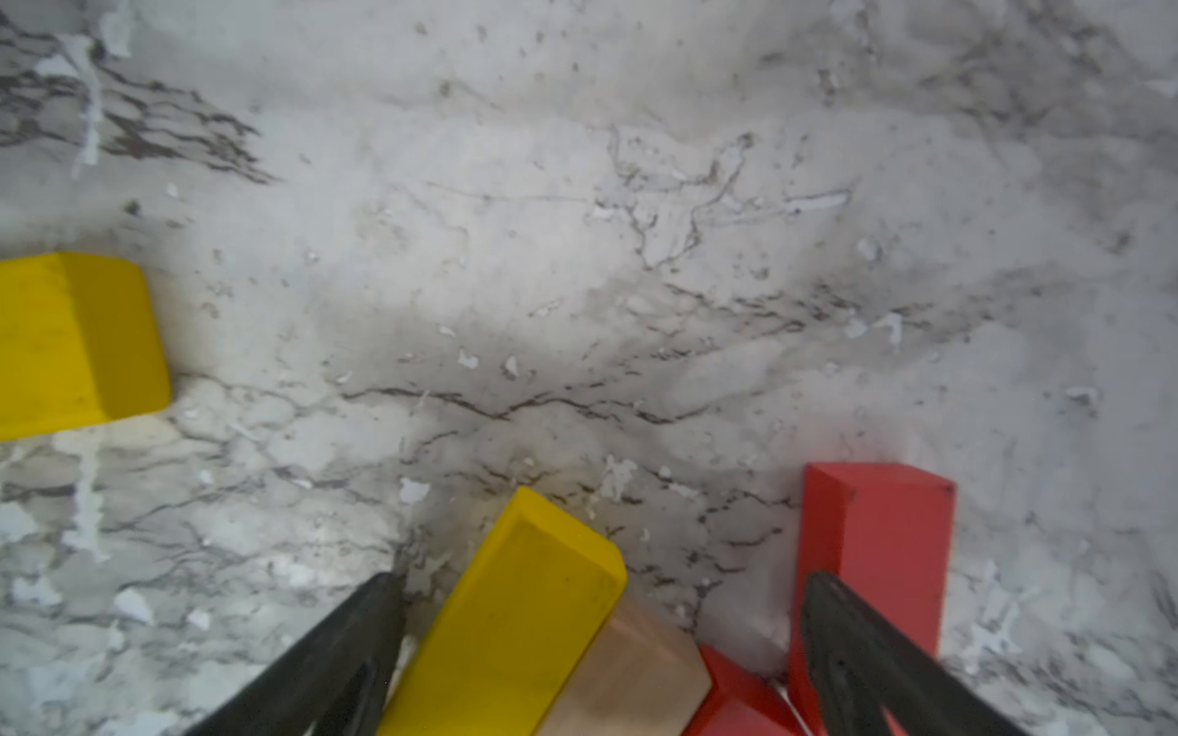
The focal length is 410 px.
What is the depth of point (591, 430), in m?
0.101
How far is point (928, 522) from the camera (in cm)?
9.9
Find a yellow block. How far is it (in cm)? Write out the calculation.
Pixel: (529, 604)
Edge pixels: (443, 605), (564, 683)
Apparent size = sqrt((564 - 443)^2 + (683 - 605)^2) = 144 px
True size ≈ 3.1 cm
Distance from the camera = focal length * true size / apparent size = 410 * 3.1 / 144 = 8.8 cm
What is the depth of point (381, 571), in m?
0.096
